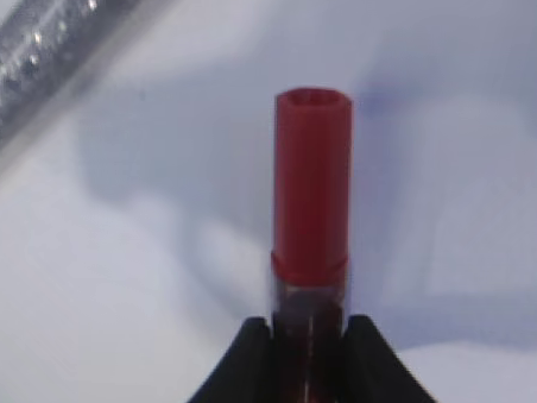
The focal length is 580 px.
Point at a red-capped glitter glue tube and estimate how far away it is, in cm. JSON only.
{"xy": [313, 121], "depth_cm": 9.0}
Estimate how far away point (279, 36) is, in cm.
10.8
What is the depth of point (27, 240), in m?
0.138
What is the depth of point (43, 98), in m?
0.122
